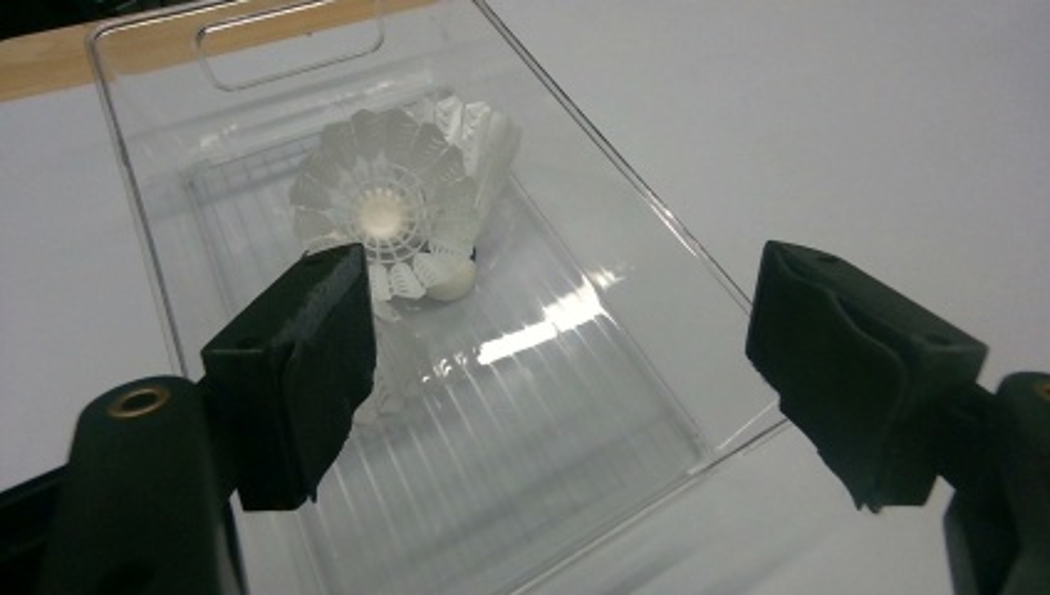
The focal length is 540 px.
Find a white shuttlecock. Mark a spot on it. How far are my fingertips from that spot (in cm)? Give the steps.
Where the fingertips would meet: at (549, 274), depth ≈ 10.8 cm
White shuttlecock: at (407, 169), depth ≈ 21.7 cm
Ahead = object depth - fingertip depth = 21.7 - 10.8 = 10.9 cm
Right of the fingertips ≈ -5.2 cm
Down from the fingertips ≈ -4.7 cm
Straight-line distance = √(ahead² + right² + down²) = √(10.9² + (-5.2)² + (-4.7)²) = 13.0 cm
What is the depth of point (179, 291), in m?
0.242
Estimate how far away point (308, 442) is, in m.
0.077
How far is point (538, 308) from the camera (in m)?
0.248
